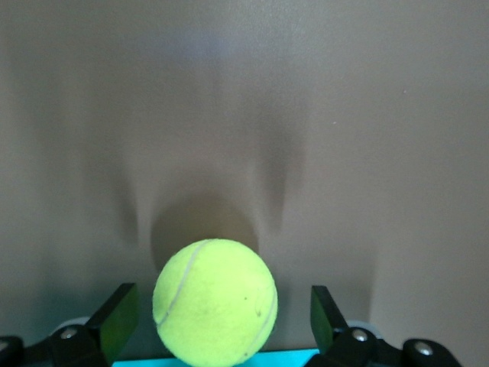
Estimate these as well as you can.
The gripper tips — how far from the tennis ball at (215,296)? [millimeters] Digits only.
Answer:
22
